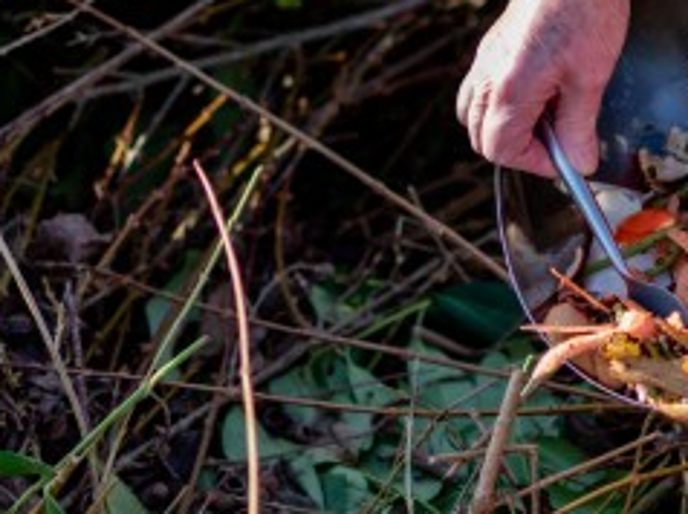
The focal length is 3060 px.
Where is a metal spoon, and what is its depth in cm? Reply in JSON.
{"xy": [605, 235], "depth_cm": 152.5}
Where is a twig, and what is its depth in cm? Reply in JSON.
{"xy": [293, 131], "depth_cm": 168.1}
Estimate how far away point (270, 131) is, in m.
1.884
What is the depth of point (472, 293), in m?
1.808
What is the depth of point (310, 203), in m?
1.918
